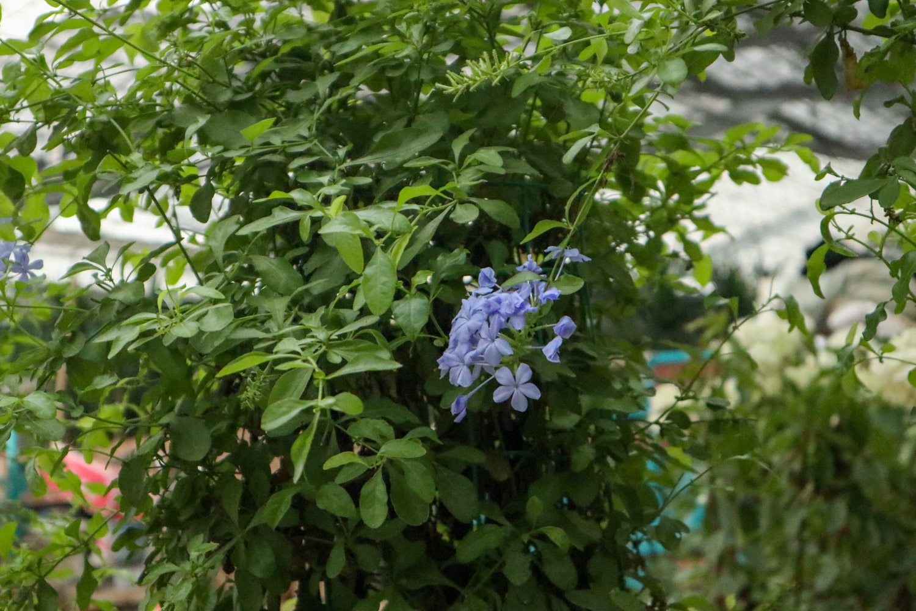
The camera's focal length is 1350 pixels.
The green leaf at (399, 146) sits 85.3 cm from the camera.
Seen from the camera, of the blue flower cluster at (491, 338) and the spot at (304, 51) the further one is the spot at (304, 51).
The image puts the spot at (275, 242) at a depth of 95.8 cm.
